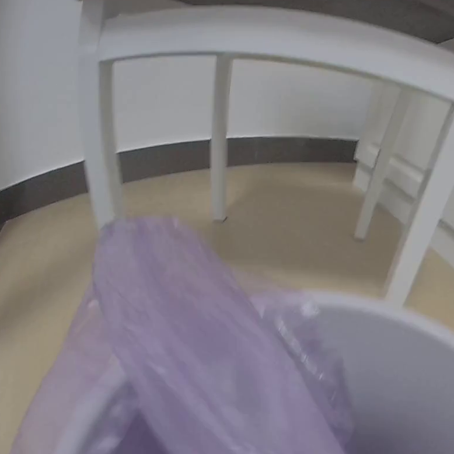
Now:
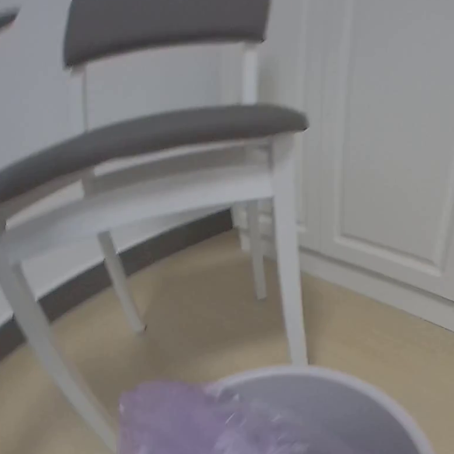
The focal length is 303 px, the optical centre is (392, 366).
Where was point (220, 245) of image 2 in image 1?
[334, 173]
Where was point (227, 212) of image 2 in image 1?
[356, 142]
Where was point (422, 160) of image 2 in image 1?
out of view
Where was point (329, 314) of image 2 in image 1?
[425, 283]
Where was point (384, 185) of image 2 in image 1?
out of view
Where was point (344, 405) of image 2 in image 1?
out of view
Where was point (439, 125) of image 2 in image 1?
out of view
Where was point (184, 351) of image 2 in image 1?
[256, 256]
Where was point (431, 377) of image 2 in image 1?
out of view
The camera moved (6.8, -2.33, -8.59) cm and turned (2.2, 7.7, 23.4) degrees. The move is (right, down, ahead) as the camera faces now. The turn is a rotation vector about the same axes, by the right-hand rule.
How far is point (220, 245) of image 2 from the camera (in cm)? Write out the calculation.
Match in image 1: (334, 173)
Lens distortion: too large to triangulate
Depth by eye ≈ 98.2 cm
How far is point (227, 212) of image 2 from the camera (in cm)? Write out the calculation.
Match in image 1: (356, 142)
Lens distortion: too large to triangulate
Depth by eye ≈ 103.2 cm
